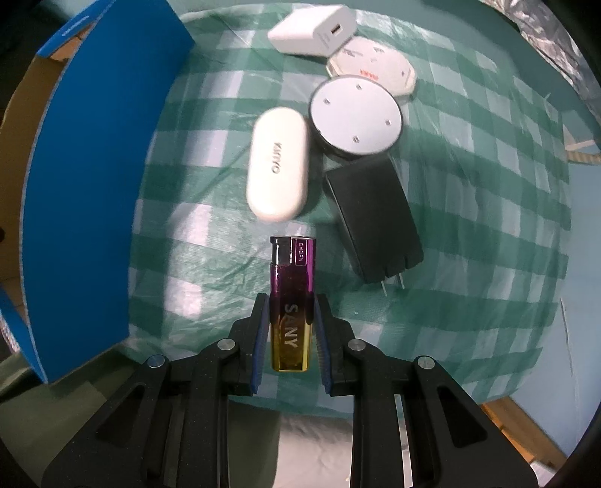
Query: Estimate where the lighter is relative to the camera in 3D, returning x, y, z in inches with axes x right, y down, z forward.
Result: (0.0, 0.3, 4.3)
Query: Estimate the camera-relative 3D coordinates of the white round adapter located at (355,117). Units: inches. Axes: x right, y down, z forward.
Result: (1.5, -3.0, 4.7)
